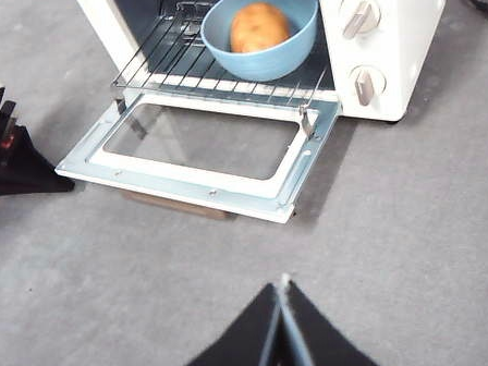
pointing at the blue bowl near (267, 64): required horizontal and vertical move
(a) left by 15 mm and down by 22 mm
(b) left by 15 mm and up by 22 mm
b
Distance between end-effector fingertips and the potato near (259, 28)?
(a) 3830 mm
(b) 1786 mm
(c) 388 mm
(d) 833 mm
c
What's the distance from my viewpoint to the blue bowl near (267, 64)?
(a) 474 mm
(b) 909 mm
(c) 1742 mm
a
